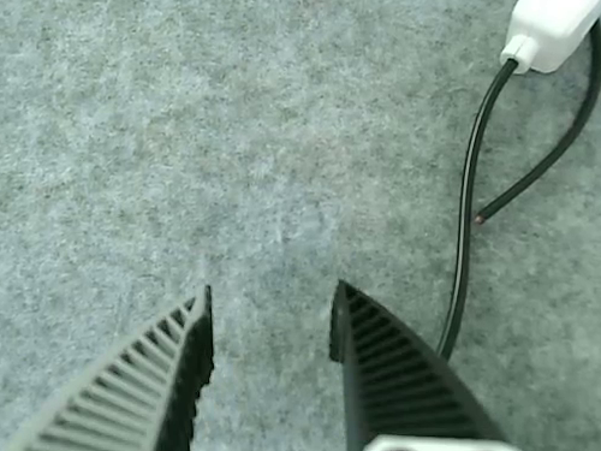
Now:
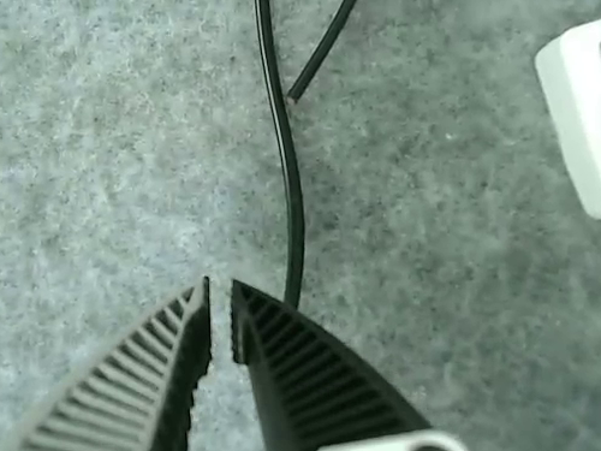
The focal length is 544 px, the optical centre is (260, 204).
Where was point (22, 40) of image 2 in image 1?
[255, 85]
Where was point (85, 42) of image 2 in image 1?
[309, 107]
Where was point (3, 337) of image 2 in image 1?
[133, 328]
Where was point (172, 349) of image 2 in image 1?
on the gripper
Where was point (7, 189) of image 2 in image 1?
[194, 199]
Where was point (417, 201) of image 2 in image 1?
[564, 350]
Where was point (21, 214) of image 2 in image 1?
[197, 224]
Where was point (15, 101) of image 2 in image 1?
[229, 130]
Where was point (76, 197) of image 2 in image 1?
[251, 229]
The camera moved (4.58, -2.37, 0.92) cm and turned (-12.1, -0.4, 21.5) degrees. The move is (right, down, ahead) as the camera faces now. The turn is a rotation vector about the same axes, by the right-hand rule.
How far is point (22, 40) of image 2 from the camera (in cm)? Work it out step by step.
Match in image 1: (255, 85)
Lens distortion: small
Corrected for the turn = (255, 85) rotated by (12.1, 0.4, -21.5) degrees = (190, -30)
Disparity in x = 190 − 22 = 168 px
Pixels from centre = 190 − 260 = -70 px
Depth = (focal length × move right − pixels from centre × move ahead) / disparity = (544 × 4.58 − (-70) × 0.92) / 168 = (2491.52 − (-64.4)) / 168 = 2555.92 / 168 = 15.2 cm
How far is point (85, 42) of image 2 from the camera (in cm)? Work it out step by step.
Match in image 1: (309, 107)
Lens distortion: small
Corrected for the turn = (309, 107) rotated by (12.1, 0.4, -21.5) degrees = (252, -29)
Disparity in x = 252 − 85 = 167 px
Pixels from centre = 252 − 260 = -8 px
Depth = (focal length × move right − pixels from centre × move ahead) / disparity = (544 × 4.58 − (-8) × 0.92) / 167 = (2491.52 − (-7.36)) / 167 = 2498.88 / 167 = 15.0 cm
